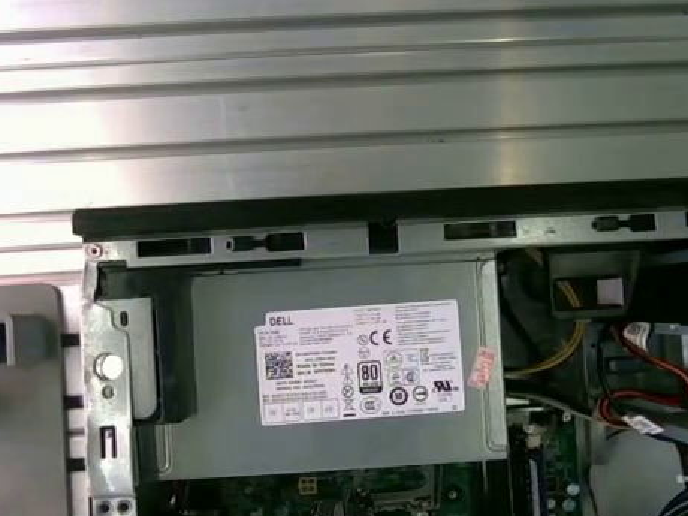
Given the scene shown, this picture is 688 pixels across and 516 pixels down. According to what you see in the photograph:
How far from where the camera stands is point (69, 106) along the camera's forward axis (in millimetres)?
381

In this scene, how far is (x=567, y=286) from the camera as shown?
0.24 meters

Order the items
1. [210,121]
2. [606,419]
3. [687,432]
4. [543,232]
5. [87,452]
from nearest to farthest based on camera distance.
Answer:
[87,452] < [543,232] < [687,432] < [606,419] < [210,121]

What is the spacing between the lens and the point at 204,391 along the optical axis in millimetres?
217

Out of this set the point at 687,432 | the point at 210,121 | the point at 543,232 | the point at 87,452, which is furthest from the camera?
the point at 210,121

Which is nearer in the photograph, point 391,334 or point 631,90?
point 391,334

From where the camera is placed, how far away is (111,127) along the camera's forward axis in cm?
38.2

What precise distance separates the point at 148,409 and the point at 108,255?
0.06m

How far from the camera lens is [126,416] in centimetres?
20.1

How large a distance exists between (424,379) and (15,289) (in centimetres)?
27.7

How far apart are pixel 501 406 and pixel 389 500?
15.8 cm

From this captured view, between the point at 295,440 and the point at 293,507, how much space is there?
156 millimetres

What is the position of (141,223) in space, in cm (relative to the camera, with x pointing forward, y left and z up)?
(21.0, 7.3, 1.2)

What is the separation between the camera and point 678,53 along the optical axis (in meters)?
0.42

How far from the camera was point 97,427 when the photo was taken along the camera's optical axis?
0.657 feet

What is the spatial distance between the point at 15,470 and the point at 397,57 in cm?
36.2

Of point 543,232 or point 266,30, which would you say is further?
point 266,30

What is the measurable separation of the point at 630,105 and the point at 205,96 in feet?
0.93

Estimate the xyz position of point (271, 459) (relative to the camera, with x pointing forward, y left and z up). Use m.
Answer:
(0.217, 0.027, -0.076)

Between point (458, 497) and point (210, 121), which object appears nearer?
point (458, 497)

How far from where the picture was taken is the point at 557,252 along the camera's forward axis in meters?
0.23

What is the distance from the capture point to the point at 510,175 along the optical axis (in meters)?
0.40

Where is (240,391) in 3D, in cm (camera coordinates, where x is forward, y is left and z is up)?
(21.8, 3.9, -5.0)
